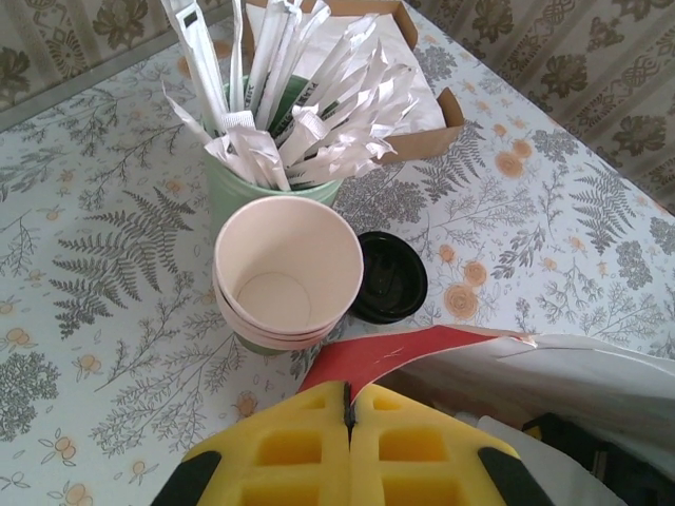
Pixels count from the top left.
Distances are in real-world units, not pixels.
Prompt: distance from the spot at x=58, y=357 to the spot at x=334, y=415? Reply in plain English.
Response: 34.8 cm or so.

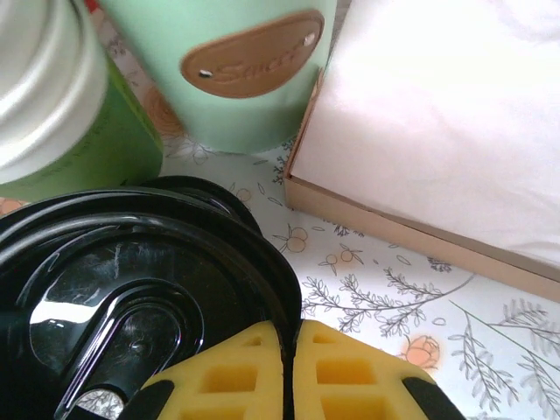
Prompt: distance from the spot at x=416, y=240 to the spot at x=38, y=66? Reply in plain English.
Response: 16.2 cm or so.

